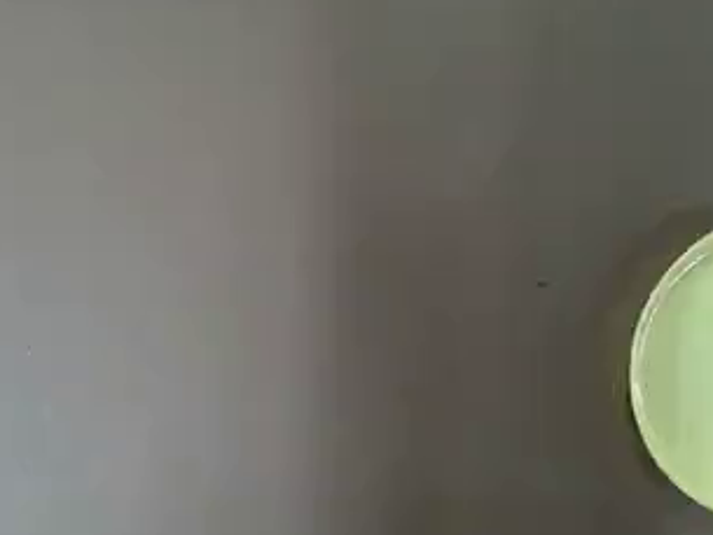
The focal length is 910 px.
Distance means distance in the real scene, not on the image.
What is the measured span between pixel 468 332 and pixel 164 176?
0.199 meters

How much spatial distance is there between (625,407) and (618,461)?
3.3 centimetres

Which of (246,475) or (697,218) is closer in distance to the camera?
(246,475)

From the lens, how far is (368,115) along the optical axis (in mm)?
533

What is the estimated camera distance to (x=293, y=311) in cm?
52.7

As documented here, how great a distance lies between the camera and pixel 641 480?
556 millimetres

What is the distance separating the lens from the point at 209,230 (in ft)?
1.710

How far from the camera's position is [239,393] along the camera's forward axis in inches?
20.59

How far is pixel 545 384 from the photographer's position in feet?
1.796

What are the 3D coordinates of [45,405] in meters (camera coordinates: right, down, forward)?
(-0.180, 0.080, 0.508)

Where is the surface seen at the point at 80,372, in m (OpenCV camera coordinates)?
(-0.160, 0.061, 0.511)

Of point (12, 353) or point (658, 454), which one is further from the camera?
point (658, 454)

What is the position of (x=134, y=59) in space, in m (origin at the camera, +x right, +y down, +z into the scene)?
(-0.126, -0.117, 0.516)

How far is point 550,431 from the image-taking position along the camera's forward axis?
0.548 meters

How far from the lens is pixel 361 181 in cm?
53.3

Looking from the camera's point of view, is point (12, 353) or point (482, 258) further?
point (482, 258)

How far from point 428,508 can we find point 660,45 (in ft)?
0.993

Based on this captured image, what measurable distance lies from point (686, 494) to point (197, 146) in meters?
0.360

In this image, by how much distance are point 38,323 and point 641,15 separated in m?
0.391

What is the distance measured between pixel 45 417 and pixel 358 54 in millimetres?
275

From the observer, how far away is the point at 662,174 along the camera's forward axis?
557mm
